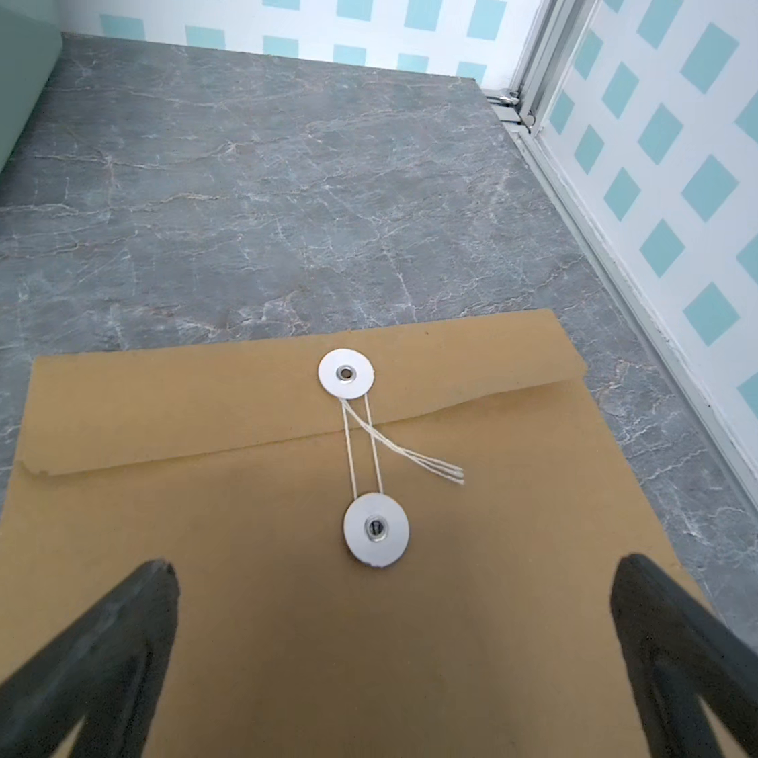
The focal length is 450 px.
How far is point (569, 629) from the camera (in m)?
0.161
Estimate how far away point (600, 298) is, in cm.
28.0
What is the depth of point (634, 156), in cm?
36.7
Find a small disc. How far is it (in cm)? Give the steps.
Position in the image: (377, 532)
Opposite edges: (347, 544), (405, 515)
Apparent size = sqrt((405 - 347)^2 + (544 - 515)^2) = 65 px
Actual size ≈ 2.4 cm
Depth = focal length * actual size / apparent size = 450 * 2.4 / 65 = 16.6 cm
